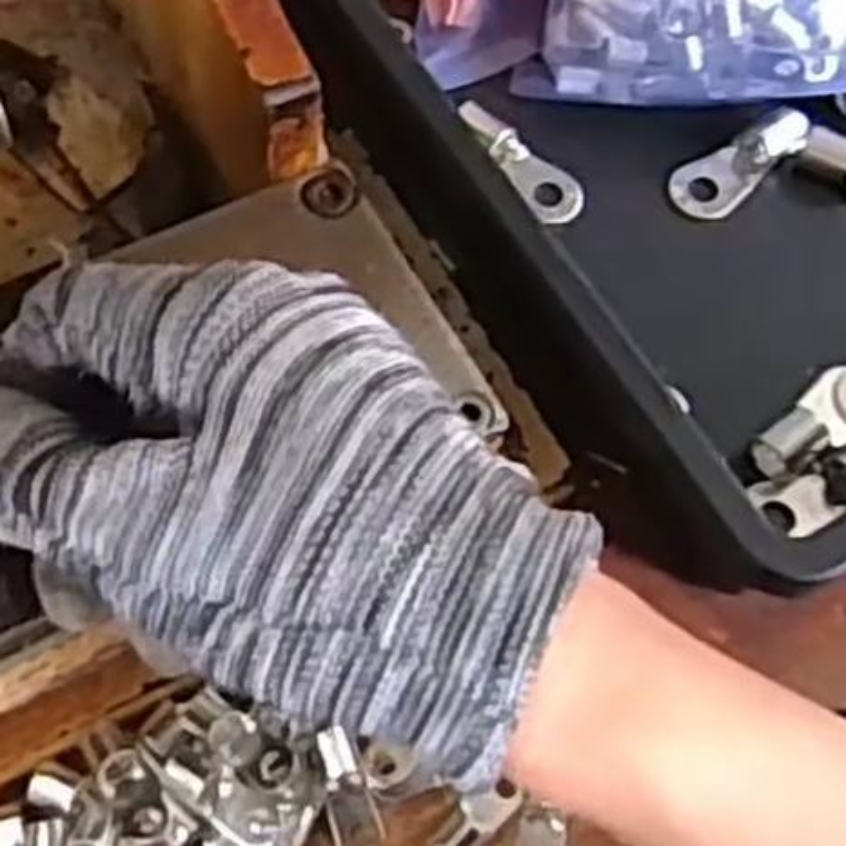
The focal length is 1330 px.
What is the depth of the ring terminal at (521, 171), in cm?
44.3
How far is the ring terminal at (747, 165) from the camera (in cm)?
44.5
